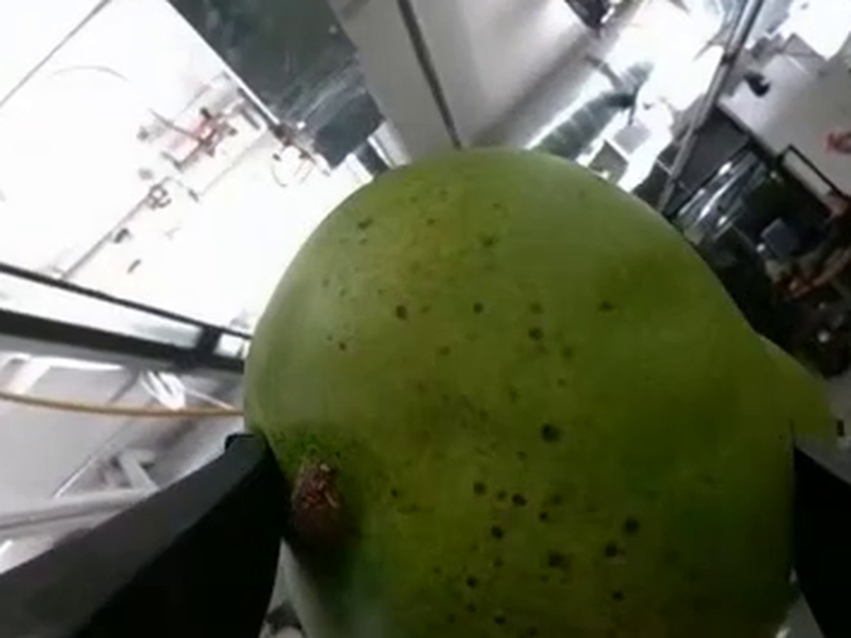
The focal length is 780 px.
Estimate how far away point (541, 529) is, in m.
0.084
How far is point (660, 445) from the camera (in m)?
0.086
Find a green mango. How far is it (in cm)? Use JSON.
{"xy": [531, 459], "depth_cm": 8.5}
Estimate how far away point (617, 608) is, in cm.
8.5
